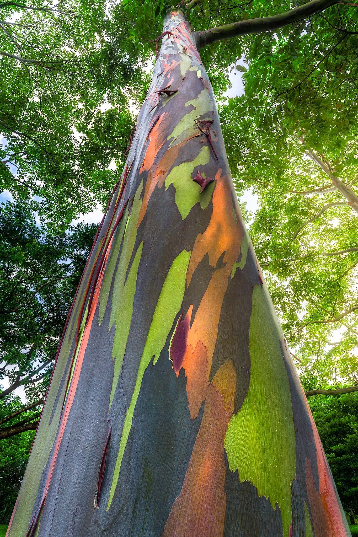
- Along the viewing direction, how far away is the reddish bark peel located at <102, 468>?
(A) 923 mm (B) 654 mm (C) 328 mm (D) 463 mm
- A
